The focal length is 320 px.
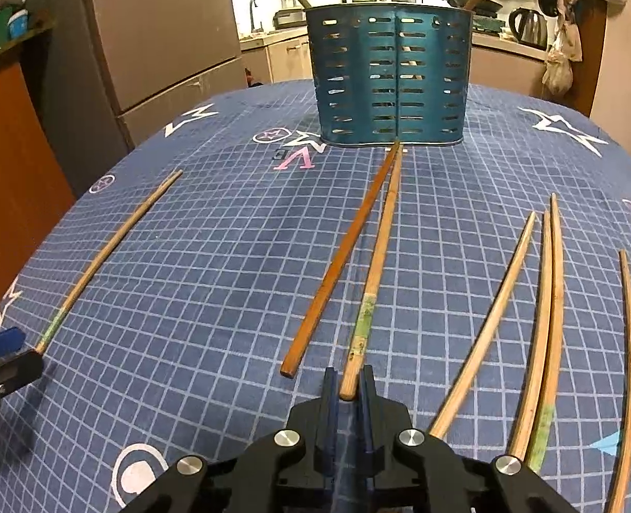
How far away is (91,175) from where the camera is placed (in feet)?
2.41

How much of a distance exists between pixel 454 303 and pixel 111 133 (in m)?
0.82

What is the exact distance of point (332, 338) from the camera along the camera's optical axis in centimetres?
14.1

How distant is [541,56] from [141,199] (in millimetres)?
1523

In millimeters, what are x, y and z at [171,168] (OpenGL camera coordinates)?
(-164, 103, -326)

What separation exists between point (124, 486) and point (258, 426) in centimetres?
7.6

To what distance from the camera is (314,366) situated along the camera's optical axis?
0.13 meters

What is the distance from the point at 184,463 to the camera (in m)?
0.06

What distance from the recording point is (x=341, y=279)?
6.55 inches

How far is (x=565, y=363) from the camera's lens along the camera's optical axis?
0.11m

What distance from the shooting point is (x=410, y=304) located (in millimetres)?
148

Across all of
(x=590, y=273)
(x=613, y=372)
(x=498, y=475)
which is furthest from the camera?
(x=590, y=273)

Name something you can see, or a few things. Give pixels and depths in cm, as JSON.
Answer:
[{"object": "slotted holder", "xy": [391, 77], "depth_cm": 23.9}]

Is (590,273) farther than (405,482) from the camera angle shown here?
Yes

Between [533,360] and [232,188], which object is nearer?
[533,360]

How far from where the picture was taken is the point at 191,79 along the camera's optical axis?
745 mm

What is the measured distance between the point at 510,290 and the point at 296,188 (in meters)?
0.17

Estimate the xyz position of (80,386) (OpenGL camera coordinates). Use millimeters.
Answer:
(-142, -70, -137)
